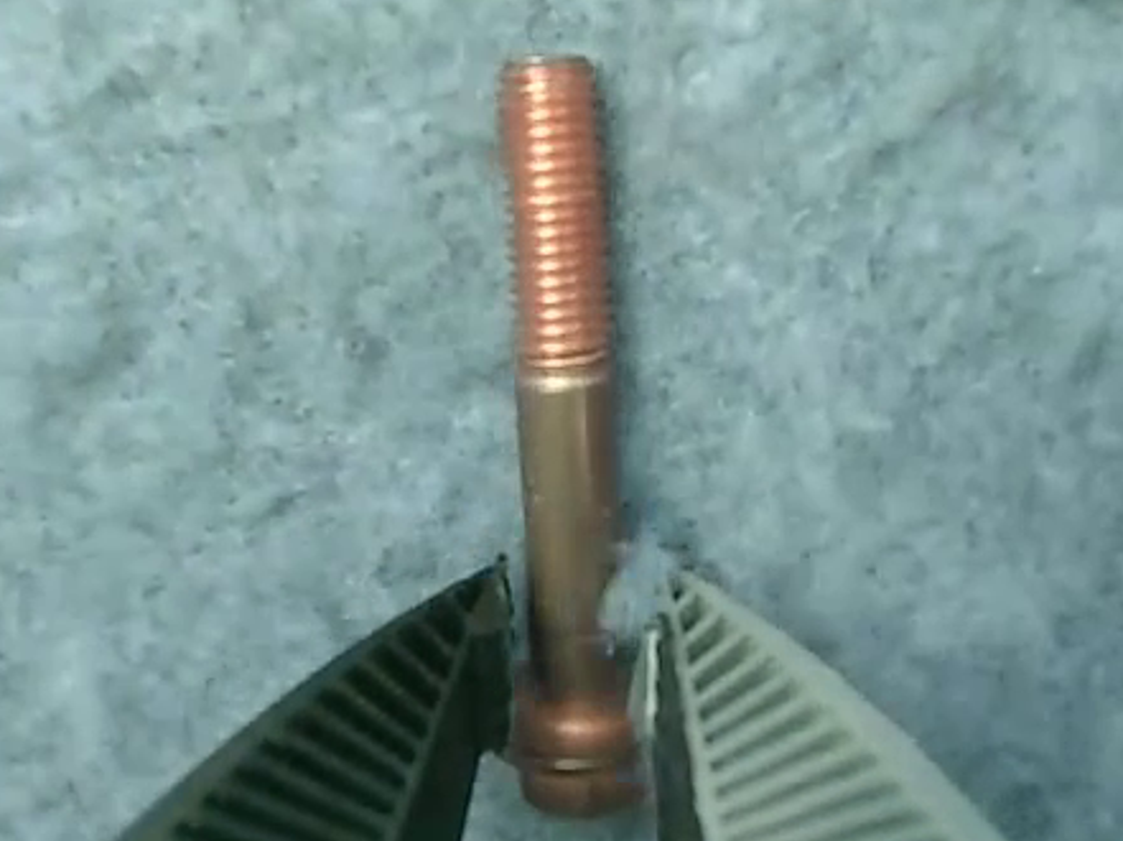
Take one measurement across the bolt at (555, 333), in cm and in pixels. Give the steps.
Physical size ~ 7.3 cm
Endpoints: (544, 59), (577, 815)
Apparent size = sqrt((577 - 544)**2 + (815 - 59)**2) = 757 px
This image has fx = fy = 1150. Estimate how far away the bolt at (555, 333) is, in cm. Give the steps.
Distance from the camera = focal length * physical size / apparent size = 1150 * 7.3 / 757 = 11.1 cm
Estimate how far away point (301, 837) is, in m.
0.087
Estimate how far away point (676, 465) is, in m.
0.120
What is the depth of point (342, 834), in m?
0.088
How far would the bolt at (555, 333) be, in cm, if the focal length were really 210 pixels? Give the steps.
Distance from the camera = focal length * physical size / apparent size = 210 * 7.3 / 757 = 2.0 cm
